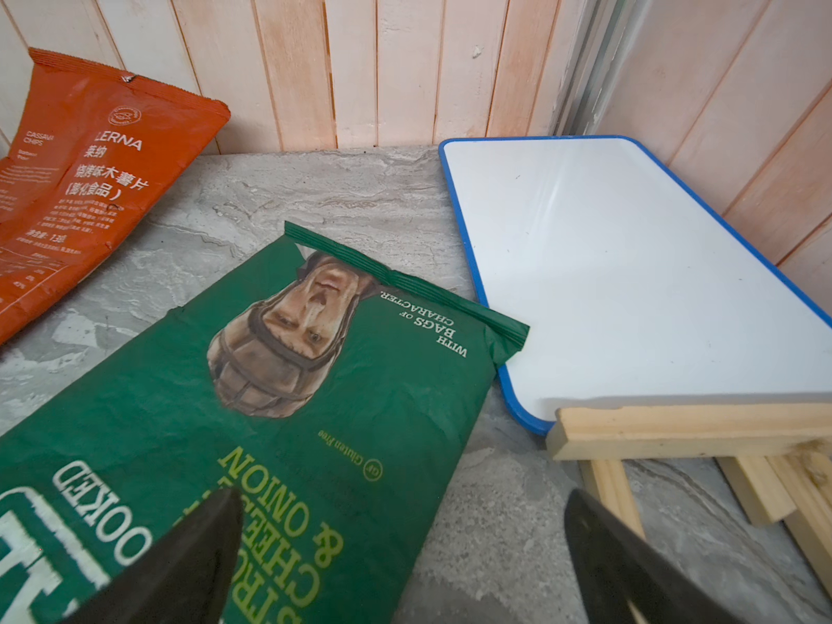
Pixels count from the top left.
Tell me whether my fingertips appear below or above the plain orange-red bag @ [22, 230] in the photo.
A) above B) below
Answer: B)
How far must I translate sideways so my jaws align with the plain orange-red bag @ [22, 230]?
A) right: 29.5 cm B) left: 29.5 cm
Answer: B)
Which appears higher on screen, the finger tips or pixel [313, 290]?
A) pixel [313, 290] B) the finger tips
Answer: A)
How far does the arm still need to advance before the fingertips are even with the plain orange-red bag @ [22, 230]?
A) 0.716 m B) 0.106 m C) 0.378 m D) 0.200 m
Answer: D)
